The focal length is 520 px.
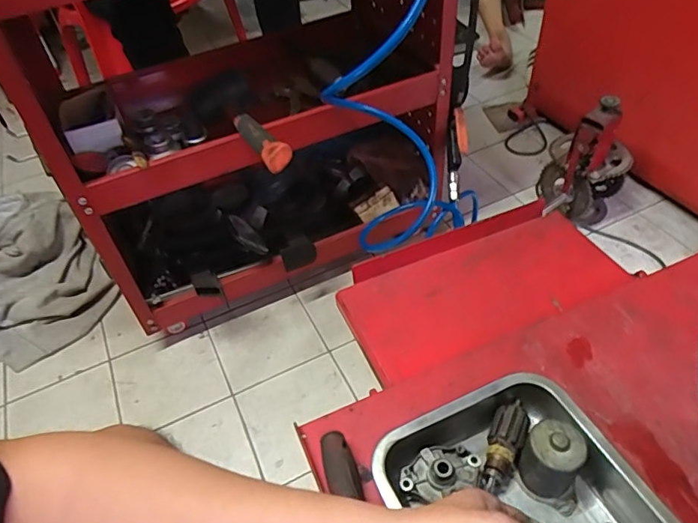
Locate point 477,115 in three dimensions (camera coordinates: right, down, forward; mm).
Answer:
(400, -455, 1622)

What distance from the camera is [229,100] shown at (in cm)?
98.7

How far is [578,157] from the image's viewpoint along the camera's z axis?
1086 mm

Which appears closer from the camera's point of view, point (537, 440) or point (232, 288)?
point (537, 440)

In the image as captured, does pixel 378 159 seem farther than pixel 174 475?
Yes

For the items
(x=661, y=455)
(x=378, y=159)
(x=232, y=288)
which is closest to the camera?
(x=661, y=455)

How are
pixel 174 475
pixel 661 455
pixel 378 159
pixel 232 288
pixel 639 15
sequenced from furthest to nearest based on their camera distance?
pixel 639 15 > pixel 378 159 > pixel 232 288 > pixel 661 455 > pixel 174 475

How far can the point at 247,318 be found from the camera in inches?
43.60

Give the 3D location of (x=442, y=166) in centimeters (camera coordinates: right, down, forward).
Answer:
(19.4, -19.7, 108.2)

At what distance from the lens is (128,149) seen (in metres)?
0.85

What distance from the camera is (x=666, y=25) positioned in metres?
1.24

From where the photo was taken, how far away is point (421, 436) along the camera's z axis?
1.679 feet

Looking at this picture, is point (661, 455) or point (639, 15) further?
point (639, 15)

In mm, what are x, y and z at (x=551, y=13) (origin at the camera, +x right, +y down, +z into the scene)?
(541, -664, 1398)

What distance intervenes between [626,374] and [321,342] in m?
0.59

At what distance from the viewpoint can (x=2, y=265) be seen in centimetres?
119.6

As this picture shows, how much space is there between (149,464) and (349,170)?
895 millimetres

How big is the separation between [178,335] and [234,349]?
0.13 m

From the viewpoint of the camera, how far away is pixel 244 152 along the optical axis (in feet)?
2.76

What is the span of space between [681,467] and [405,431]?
0.890 ft

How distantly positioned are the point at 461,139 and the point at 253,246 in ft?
1.48

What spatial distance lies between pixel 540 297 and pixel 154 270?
2.542 ft

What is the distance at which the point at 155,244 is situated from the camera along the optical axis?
1.07m
